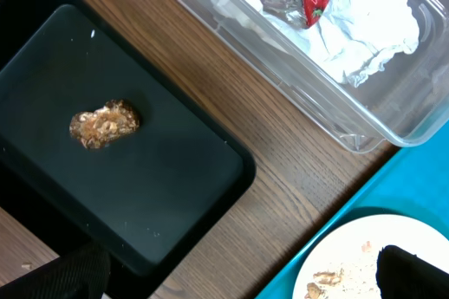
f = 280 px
> To put the plate at (342, 256) dead centre, is aiming the camera a bit more to the left the correct fix?
no
> If only the right half of the picture were kept, would the part of the black tray at (136, 195) be cropped out?
yes
